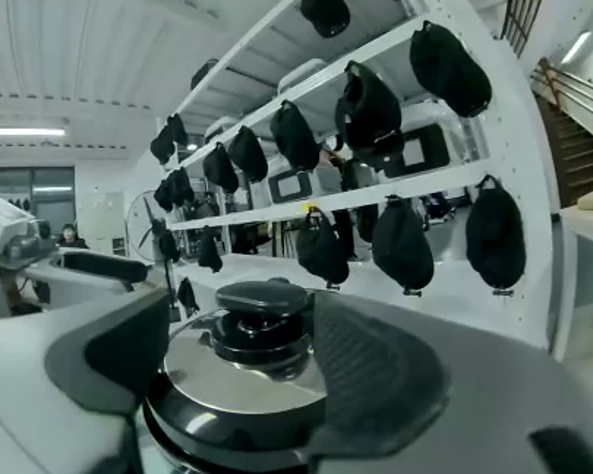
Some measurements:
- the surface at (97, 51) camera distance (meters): 1.106
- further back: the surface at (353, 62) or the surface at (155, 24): surface at (155, 24)
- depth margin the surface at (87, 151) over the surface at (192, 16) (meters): 1.742
